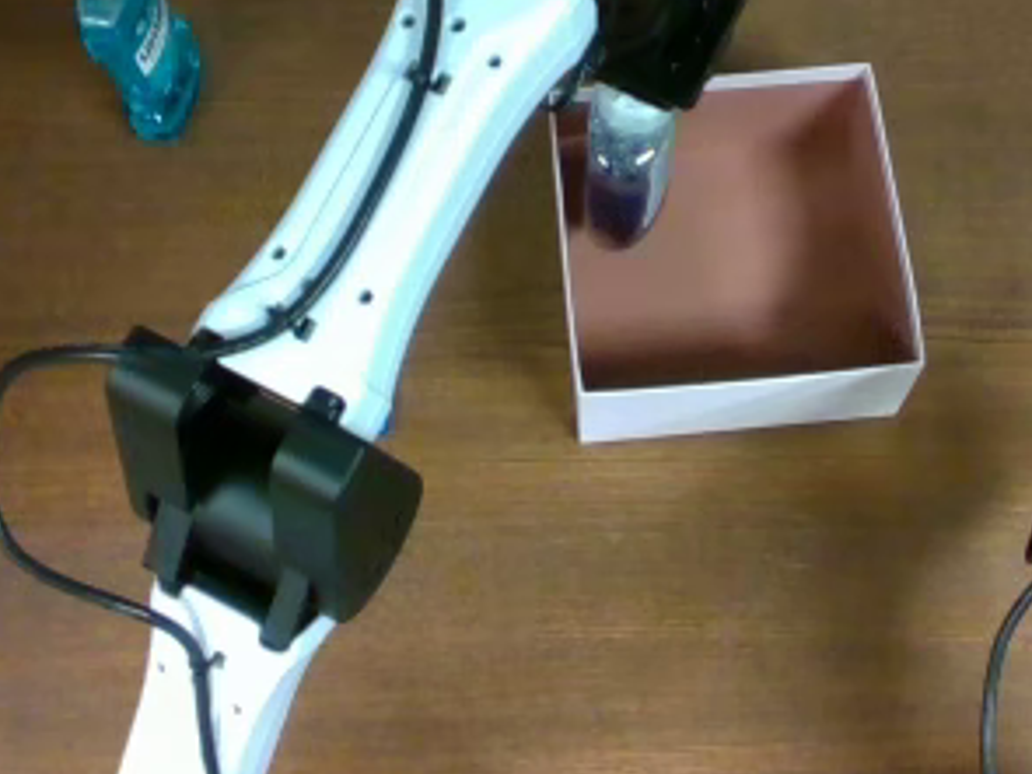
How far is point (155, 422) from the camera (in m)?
0.524
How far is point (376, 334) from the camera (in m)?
0.527
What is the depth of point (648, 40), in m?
0.712
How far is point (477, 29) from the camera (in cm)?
54.2
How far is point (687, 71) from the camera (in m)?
0.726
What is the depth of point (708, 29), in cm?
72.6
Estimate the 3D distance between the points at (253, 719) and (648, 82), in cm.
32.3
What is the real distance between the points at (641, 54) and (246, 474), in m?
0.273
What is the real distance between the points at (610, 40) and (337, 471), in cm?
26.3
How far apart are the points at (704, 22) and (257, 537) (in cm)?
31.1
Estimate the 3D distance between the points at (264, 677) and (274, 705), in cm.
3.8
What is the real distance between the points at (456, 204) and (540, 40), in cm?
6.4
